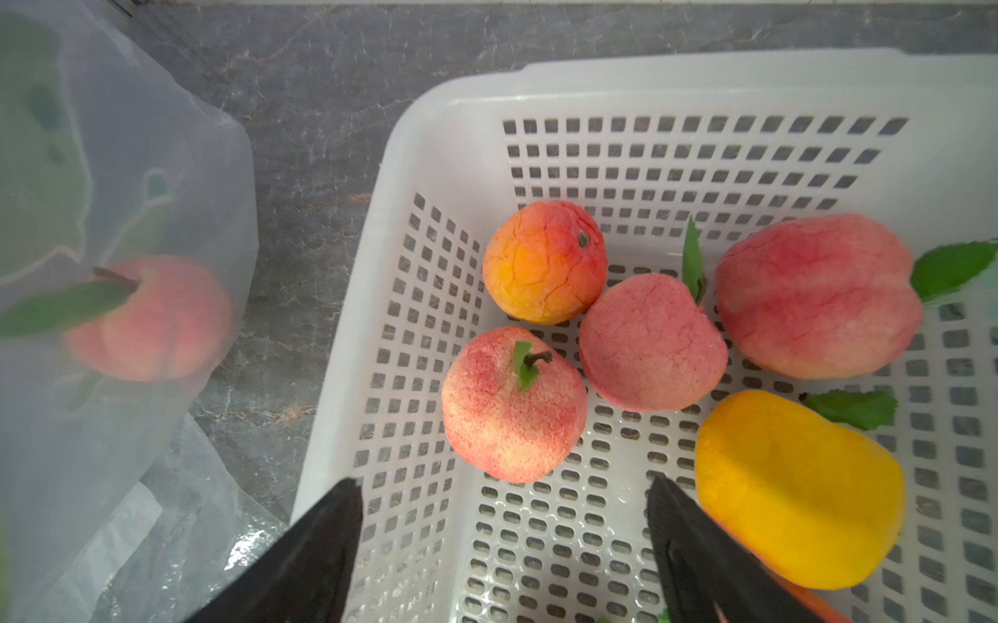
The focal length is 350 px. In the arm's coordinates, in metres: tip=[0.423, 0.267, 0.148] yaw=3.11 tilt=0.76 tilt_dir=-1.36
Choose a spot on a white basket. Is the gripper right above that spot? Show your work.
White basket: at (344, 377)
Going straight down, the gripper lands at: (535, 464)
Offset right in the image ≈ -0.075 m
Offset up in the image ≈ 0.034 m
Image right, in the arm's axes = (cos(yaw), sin(yaw)) = (cos(3.11), sin(3.11)) = (-1.000, 0.032)
Image up, in the arm's axes = (-sin(yaw), cos(yaw)) = (-0.032, -1.000)
Move = offset right * image right + offset up * image up = -0.075 * (-1.000, 0.032) + 0.034 * (-0.032, -1.000) = (0.074, -0.036) m
Target = tip + move = (0.423, 0.267) + (0.074, -0.036) = (0.497, 0.231) m
Distance to move = sqrt(0.074^2 + (-0.036)^2) = 0.082 m
Lined up (within 0.02 m)? 0.082 >= 0.02, so no
